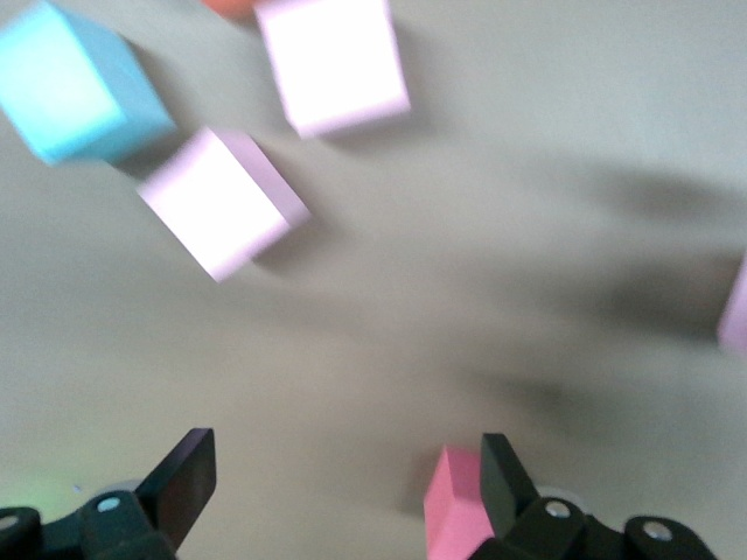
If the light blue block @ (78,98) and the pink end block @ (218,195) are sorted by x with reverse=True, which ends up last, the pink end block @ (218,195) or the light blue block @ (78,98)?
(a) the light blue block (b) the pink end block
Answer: a
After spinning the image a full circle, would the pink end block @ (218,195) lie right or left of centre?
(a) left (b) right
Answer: a
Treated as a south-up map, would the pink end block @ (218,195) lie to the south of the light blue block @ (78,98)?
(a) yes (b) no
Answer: b
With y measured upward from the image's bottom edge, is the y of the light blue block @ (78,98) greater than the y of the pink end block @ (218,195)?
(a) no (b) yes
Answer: b
